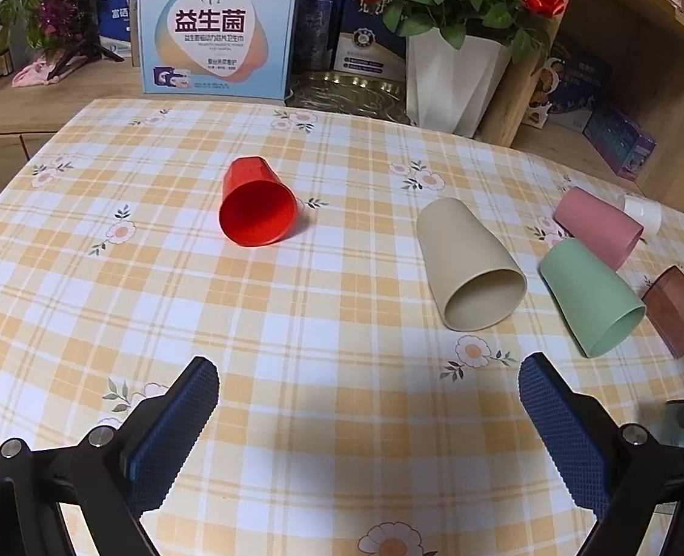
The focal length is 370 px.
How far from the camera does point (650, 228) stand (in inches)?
16.01

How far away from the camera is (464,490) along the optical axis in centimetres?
21.0

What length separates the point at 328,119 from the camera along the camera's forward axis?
0.495 m

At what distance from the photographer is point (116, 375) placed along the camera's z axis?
22.5cm

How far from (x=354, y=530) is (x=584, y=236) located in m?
0.393

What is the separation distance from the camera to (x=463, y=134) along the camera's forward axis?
1.824 feet

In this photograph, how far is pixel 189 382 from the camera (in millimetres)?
95

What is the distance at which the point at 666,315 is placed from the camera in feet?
0.985

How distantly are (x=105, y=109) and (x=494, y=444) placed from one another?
0.649m

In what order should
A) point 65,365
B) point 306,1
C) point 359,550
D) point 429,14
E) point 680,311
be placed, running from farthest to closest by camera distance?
point 306,1 → point 429,14 → point 680,311 → point 65,365 → point 359,550

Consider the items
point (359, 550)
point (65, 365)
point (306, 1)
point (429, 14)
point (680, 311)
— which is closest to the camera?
point (359, 550)

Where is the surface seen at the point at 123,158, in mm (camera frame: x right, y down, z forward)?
(-268, -138, 379)

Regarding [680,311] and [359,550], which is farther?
[680,311]

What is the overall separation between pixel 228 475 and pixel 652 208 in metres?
0.601

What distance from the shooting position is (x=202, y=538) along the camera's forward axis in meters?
0.171

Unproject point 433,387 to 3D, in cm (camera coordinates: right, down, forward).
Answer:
(6.6, 8.1, 25.9)

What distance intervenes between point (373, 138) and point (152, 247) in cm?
31.8

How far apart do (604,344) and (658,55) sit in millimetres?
756

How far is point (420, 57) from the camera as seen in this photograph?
1.516 feet

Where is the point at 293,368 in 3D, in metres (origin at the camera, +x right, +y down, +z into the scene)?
(-0.034, 0.064, 0.255)

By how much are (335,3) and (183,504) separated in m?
0.767

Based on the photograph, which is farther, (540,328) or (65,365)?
(540,328)

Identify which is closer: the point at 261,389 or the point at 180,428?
the point at 180,428
